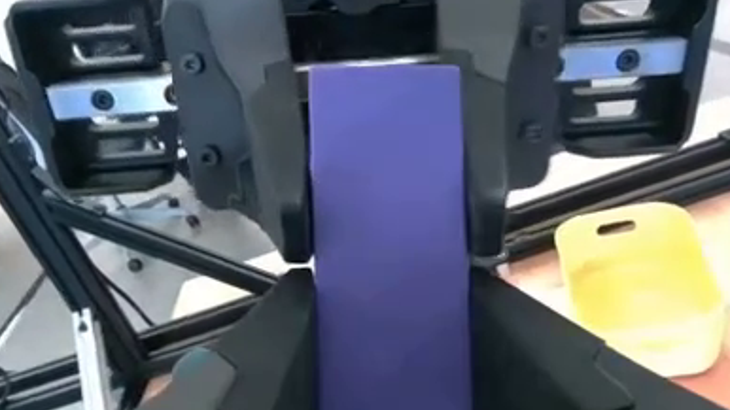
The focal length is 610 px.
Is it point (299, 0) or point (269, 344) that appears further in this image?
point (299, 0)

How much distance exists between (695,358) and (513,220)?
25.3cm

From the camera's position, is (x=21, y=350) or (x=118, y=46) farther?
(x=21, y=350)

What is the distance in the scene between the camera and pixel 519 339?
3.07 inches

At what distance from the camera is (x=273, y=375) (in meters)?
0.066

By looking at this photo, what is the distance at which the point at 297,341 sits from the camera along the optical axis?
75 millimetres

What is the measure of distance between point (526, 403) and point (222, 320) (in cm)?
63.8

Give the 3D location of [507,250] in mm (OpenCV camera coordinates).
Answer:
(141, 45, 616)

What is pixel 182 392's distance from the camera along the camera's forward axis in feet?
0.205

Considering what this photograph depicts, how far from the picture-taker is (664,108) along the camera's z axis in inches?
7.14

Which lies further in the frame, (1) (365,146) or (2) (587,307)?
(2) (587,307)

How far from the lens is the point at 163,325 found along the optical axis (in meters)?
0.708

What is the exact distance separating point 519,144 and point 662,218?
417 mm

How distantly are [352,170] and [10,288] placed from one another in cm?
363.8

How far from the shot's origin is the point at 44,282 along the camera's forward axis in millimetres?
3093

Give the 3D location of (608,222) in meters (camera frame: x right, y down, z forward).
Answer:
(0.211, 0.014, 0.540)

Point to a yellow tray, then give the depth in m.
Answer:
(642, 288), 0.522 m

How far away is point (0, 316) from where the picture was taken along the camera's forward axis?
290.1 centimetres
